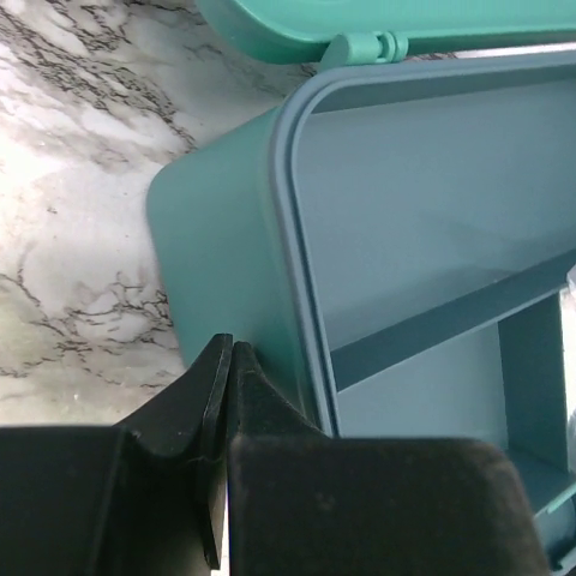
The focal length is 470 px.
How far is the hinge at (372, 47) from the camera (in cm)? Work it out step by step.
Actual size: about 2.4 cm
Edges: (325, 52), (409, 44)
Apparent size = sqrt((409 - 325)^2 + (52 - 44)^2) = 84 px
Depth = focal length * actual size / apparent size = 470 * 2.4 / 84 = 13.4 cm
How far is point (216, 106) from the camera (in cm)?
23.2
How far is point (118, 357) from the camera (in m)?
0.220
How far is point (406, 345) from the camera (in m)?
0.156
